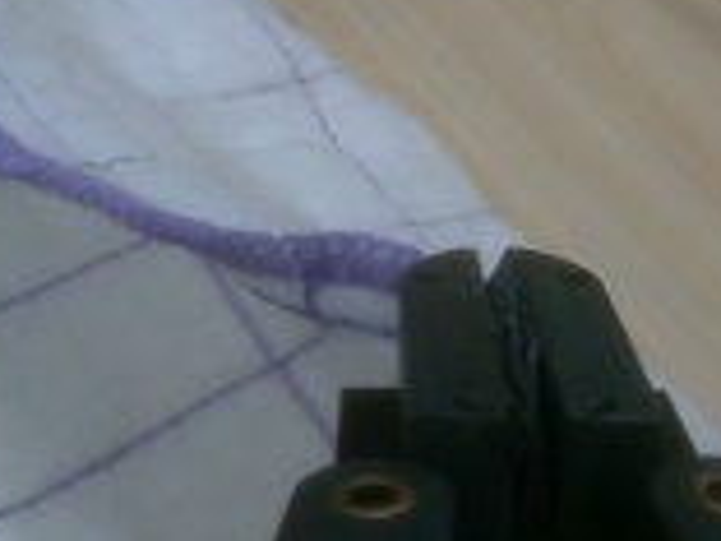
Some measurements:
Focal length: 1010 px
how much further is the point at [538, 62] than the point at [288, 423] from the cam
Answer: 57 millimeters
Say whether the point at [173, 127] is located less than 100 millimeters from the camera that shot this. (Y/N)
Answer: N
Find the distance between the point at [219, 390] and the camera.
Answer: 211 millimeters
quick q: the point at [122, 524] farther from cam than the point at [103, 62]? (Y/N)
Answer: N
From this vantage point, how far off is the point at [672, 307]?
Answer: 221 millimeters
distance the point at [122, 524] and the point at [103, 62]
Answer: 120 millimeters
